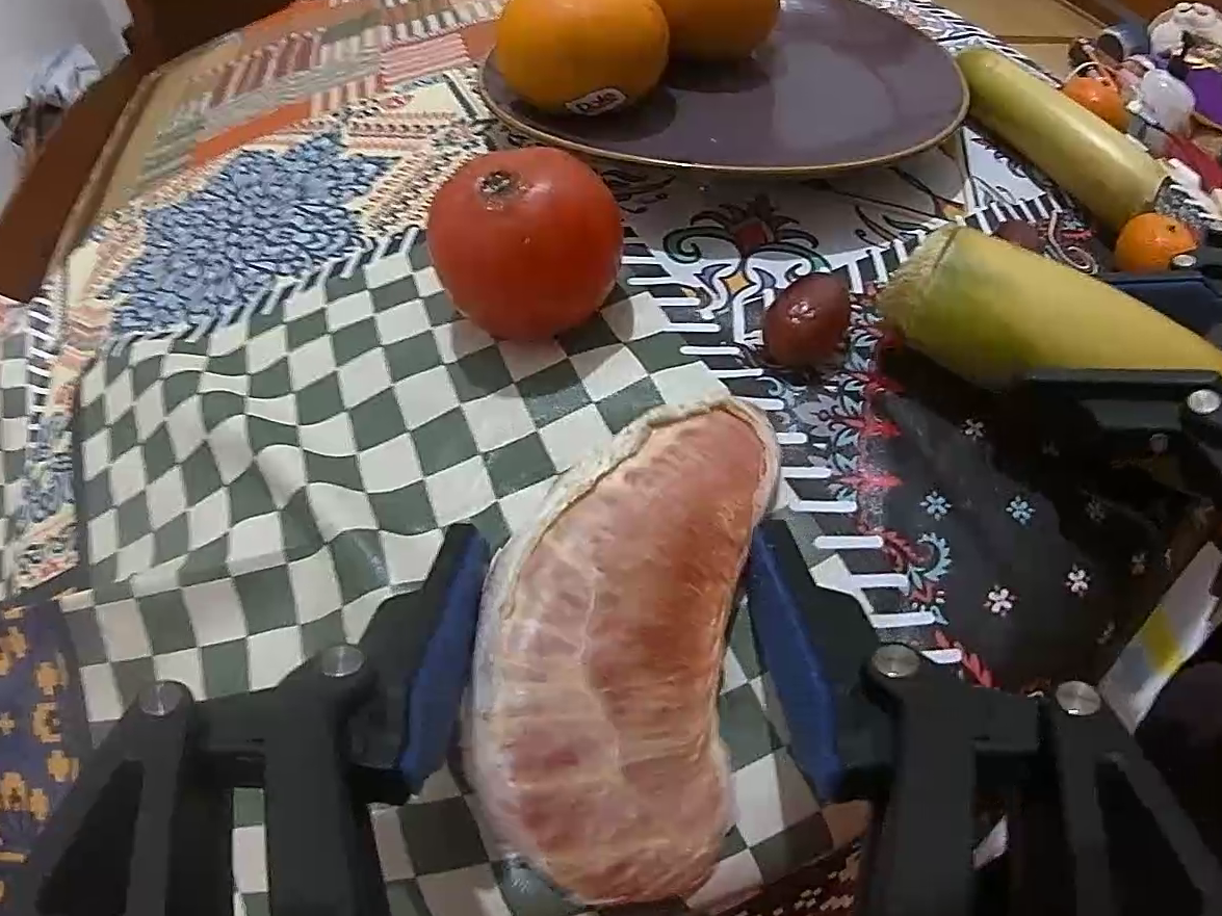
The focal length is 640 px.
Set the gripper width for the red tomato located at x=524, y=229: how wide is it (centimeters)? roughly 4.5 centimeters
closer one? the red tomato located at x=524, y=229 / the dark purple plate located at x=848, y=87 The red tomato is closest.
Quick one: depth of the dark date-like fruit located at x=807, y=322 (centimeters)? Maybe 14.6 centimeters.
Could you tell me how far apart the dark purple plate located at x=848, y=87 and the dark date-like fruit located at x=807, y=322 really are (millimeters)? I'd say 146 millimeters.
